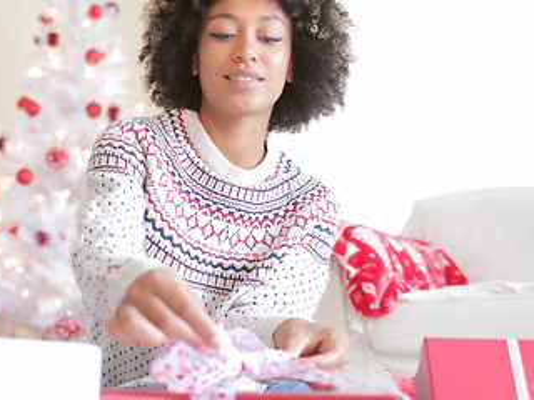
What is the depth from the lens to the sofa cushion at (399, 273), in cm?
206.8
